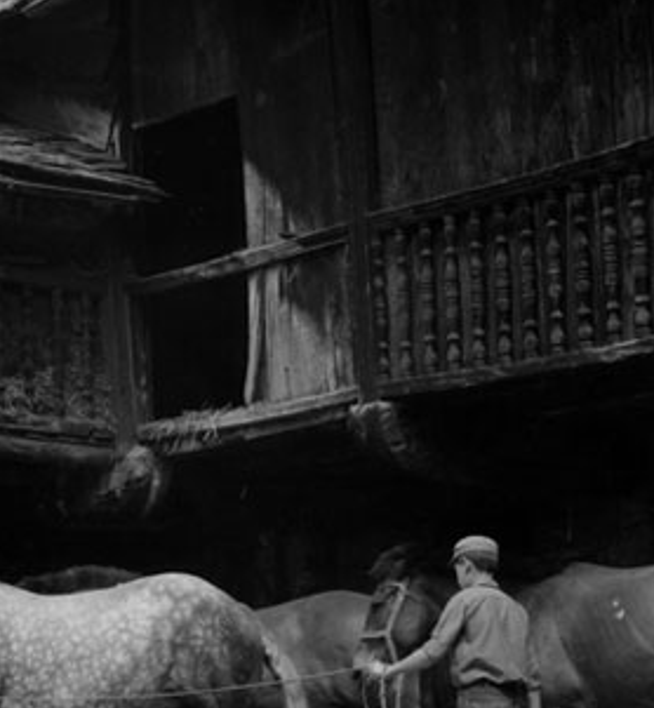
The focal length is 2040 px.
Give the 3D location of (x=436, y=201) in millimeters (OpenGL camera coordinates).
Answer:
(565, 790, -10584)

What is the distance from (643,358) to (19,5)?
4625 millimetres

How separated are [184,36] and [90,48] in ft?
2.81

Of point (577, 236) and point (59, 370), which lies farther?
point (59, 370)

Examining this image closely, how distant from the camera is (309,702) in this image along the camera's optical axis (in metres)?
11.2

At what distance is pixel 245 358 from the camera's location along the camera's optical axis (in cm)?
1382

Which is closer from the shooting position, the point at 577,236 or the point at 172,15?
the point at 577,236

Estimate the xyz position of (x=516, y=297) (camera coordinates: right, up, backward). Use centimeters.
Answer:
(94, 28, -1012)

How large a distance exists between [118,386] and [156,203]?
1144 millimetres

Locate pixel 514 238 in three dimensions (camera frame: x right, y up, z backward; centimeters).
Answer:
(94, 58, -1025)

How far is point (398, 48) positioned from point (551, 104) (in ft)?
3.92

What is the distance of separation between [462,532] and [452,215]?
217 cm

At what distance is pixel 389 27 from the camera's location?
11445 mm

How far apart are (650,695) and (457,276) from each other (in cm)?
233

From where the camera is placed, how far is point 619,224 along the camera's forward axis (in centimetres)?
968

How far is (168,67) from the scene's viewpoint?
12889mm

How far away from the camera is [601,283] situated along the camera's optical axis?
9.72 m

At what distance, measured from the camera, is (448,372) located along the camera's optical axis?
34.1 ft

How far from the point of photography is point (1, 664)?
10.3 metres

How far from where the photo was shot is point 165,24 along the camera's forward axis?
42.5 feet
